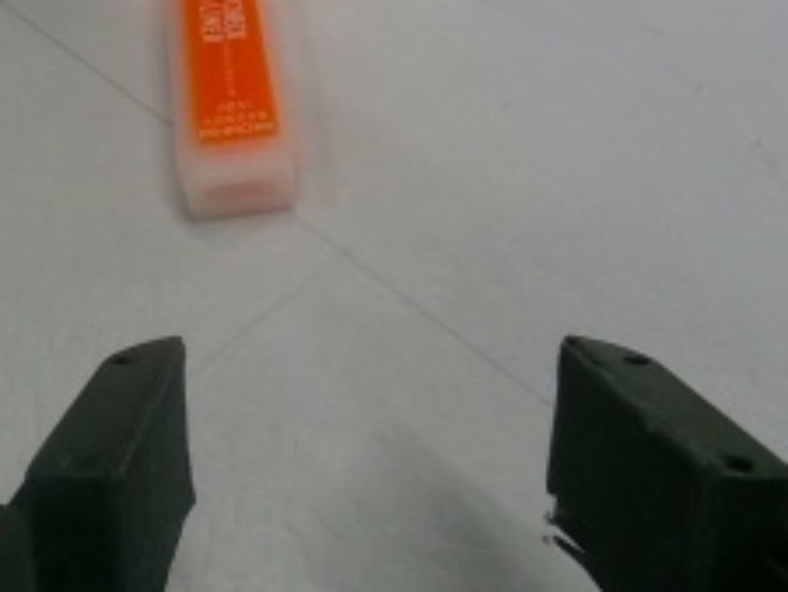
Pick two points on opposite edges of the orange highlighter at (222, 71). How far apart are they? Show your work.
Real span ≈ 2.2 cm
Endpoints: (172, 78), (270, 65)
Span in the image = √((270 − 172)² + (78 − 65)²) = 99 px
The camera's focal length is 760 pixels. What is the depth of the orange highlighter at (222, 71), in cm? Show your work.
Depth = focal length × real span / span in the image = 760 × 2.2 / 99 = 16.9 cm
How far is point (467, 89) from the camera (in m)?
0.188
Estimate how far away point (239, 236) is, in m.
0.165
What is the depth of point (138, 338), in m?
0.152
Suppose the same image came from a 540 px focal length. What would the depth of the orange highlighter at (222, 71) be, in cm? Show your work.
Depth = focal length × real span / span in the image = 540 × 2.2 / 99 = 12.0 cm
